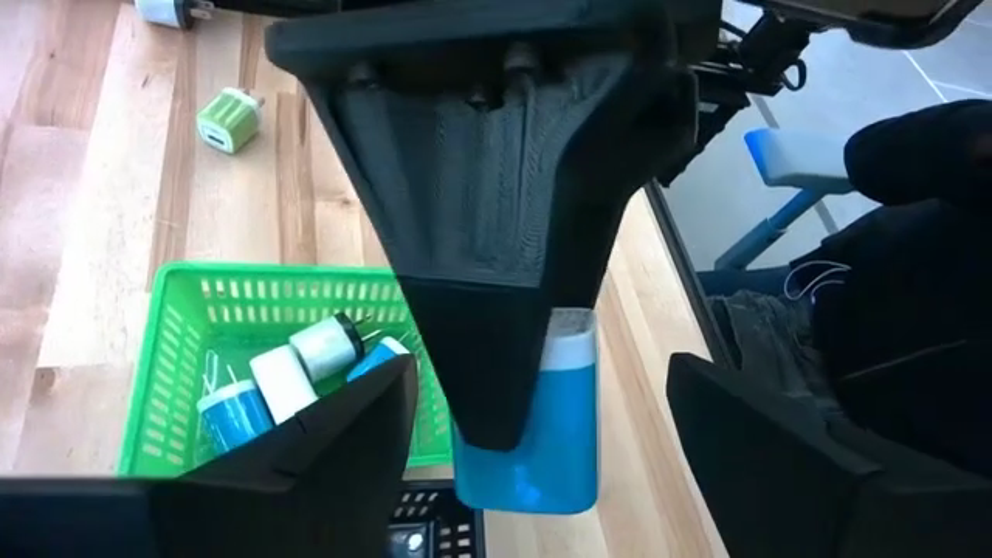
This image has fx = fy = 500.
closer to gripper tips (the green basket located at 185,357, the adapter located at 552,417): The adapter.
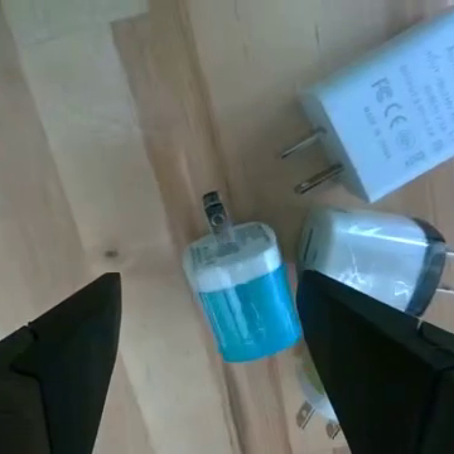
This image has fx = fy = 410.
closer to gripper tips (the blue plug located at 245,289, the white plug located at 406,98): The blue plug.
